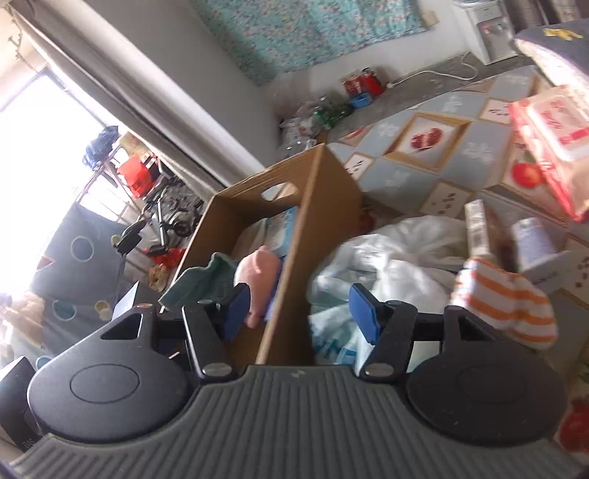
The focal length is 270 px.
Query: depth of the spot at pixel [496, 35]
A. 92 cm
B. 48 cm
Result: A.
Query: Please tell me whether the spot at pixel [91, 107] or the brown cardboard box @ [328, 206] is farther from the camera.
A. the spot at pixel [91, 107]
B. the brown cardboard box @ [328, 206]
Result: A.
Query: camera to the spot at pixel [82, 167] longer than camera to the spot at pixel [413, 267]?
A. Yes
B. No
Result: A.
